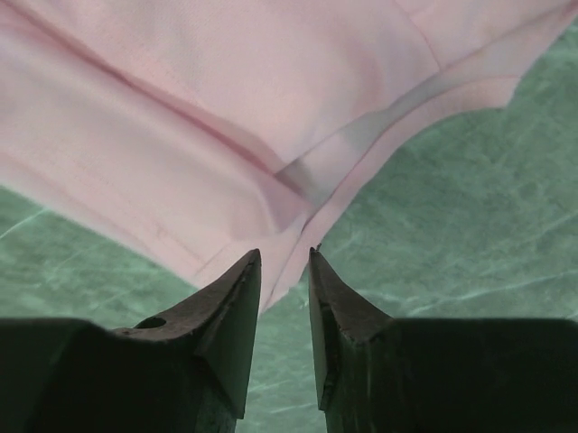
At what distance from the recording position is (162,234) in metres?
0.22

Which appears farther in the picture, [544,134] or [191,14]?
[544,134]

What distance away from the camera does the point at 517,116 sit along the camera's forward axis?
0.638 feet

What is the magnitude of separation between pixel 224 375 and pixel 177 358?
0.03 meters

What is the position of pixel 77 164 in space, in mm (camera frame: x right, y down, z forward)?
(-119, -27, 191)

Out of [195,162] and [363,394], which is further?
[195,162]

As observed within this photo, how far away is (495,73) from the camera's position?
180 mm

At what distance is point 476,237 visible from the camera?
241mm

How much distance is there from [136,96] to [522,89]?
198mm

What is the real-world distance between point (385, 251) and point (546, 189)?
0.356 feet

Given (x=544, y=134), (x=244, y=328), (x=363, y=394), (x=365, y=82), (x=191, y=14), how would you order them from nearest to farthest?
(x=363, y=394) → (x=244, y=328) → (x=191, y=14) → (x=365, y=82) → (x=544, y=134)

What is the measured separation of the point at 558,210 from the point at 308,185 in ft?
0.56

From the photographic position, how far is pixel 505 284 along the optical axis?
0.887 feet

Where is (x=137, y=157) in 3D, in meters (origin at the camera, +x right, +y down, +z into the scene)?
(-0.085, -0.031, 0.189)

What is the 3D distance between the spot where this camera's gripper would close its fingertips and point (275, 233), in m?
0.06

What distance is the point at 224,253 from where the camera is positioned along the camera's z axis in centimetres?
22.3

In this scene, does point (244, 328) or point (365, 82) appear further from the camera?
point (365, 82)

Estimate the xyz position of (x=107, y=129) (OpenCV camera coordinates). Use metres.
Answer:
(-0.096, -0.044, 0.180)

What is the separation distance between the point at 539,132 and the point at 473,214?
2.37 inches

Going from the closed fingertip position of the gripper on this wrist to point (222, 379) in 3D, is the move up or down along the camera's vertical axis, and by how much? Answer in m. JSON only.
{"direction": "down", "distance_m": 0.018}

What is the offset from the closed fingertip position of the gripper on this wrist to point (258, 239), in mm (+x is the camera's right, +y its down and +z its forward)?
(-17, -4, 64)

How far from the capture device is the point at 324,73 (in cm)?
17.4

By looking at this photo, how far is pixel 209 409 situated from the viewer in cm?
7.1

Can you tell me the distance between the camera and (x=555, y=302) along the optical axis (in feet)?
0.94

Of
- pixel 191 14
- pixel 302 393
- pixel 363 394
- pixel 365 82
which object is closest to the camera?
pixel 363 394

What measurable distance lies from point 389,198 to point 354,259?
51 millimetres

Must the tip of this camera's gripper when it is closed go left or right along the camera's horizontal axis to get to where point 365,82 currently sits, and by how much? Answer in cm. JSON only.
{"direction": "right", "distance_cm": 4.0}
